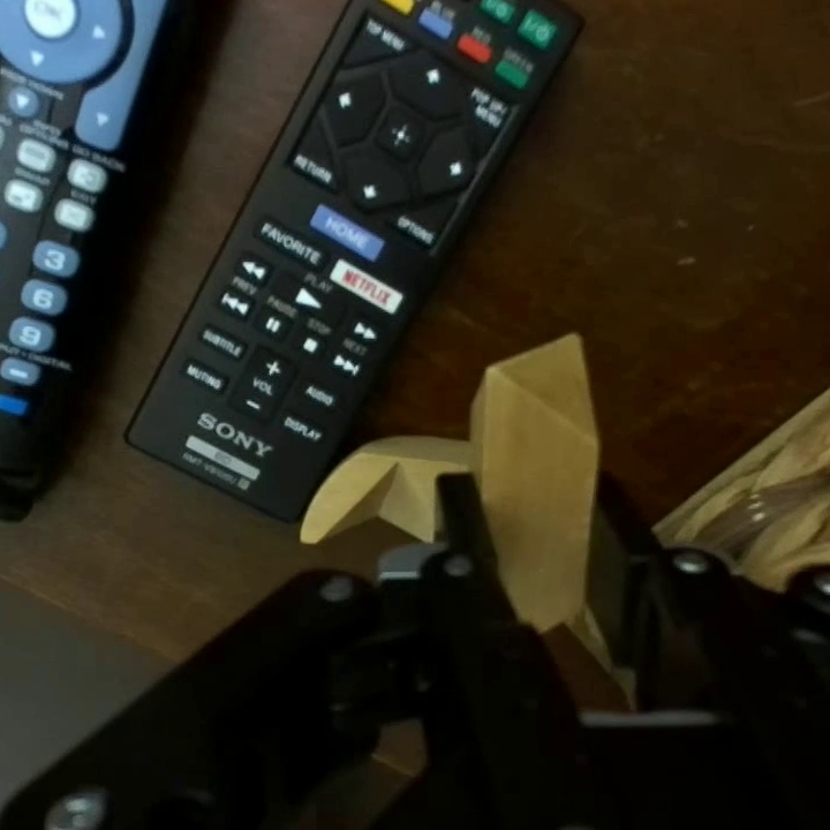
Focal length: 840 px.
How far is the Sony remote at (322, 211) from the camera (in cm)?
18.0
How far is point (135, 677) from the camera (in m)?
0.23
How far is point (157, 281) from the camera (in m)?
0.20
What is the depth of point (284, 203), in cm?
18.1
